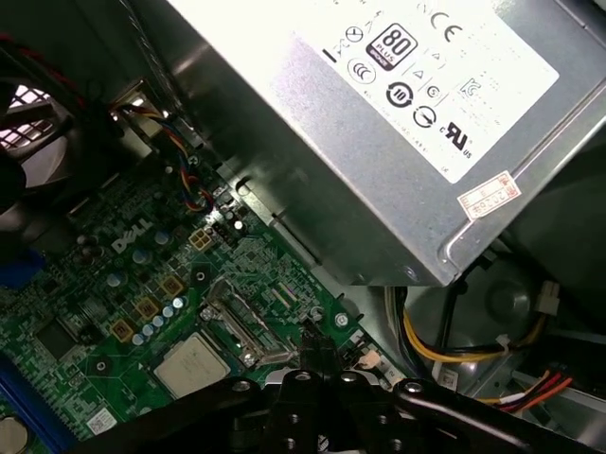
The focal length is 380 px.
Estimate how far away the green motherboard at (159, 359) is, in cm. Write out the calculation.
Physical size ≈ 16.0 cm
Opposite edges: (74, 433), (289, 249)
Apparent size = √((289 - 74)² + (433 - 249)²) = 283 px
Distance = focal length × physical size / apparent size = 380 × 16.0 / 283 = 21.5 cm
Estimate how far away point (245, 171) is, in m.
0.209
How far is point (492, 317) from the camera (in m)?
0.242
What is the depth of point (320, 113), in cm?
9.2
